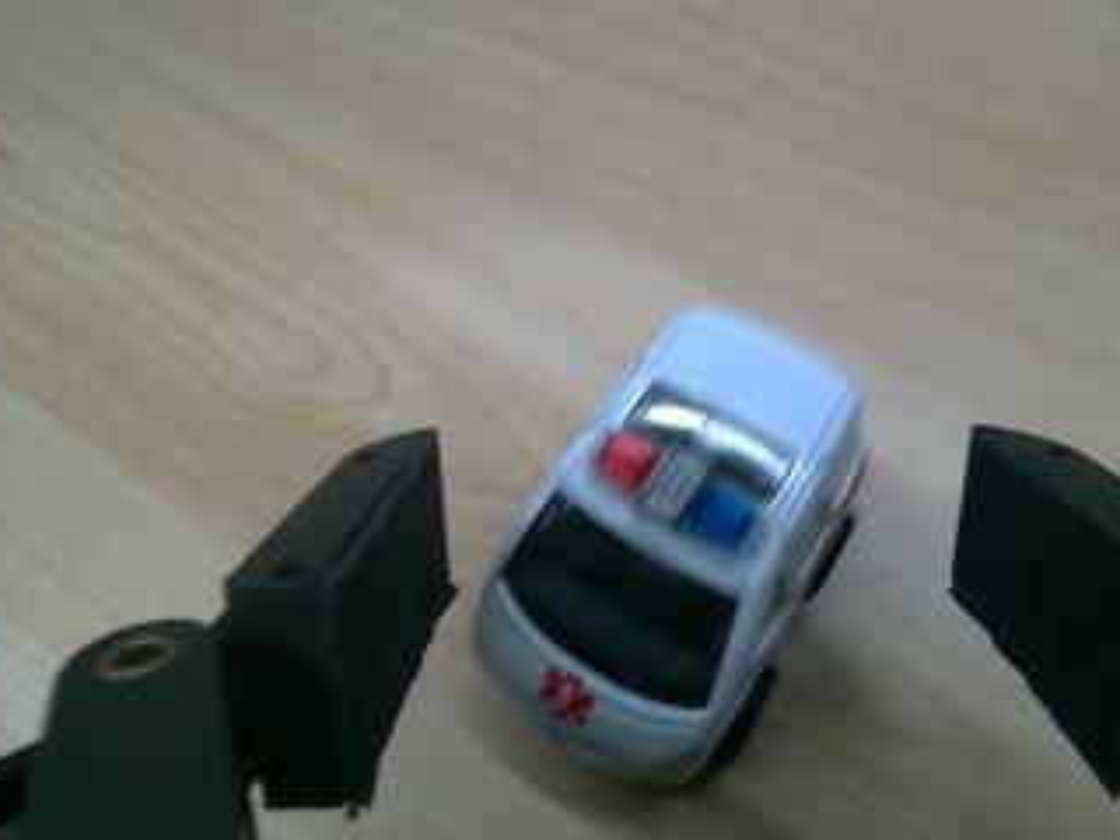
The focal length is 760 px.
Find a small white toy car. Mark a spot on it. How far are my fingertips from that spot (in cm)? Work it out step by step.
Where the fingertips would meet: pixel (695, 478), depth ≈ 11.2 cm
Small white toy car: pixel (670, 551), depth ≈ 8.9 cm
Forward = object depth − fingertip depth = 8.9 − 11.2 = -2.3 cm
Right of the fingertips ≈ -0.5 cm
Down from the fingertips ≈ 0.7 cm
Distance = √(forward² + right² + down²) = √((-2.3)² + (-0.5)² + 0.7²) = 2.5 cm
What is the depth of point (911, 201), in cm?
16.6
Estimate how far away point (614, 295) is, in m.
0.15
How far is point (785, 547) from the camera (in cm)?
9.0
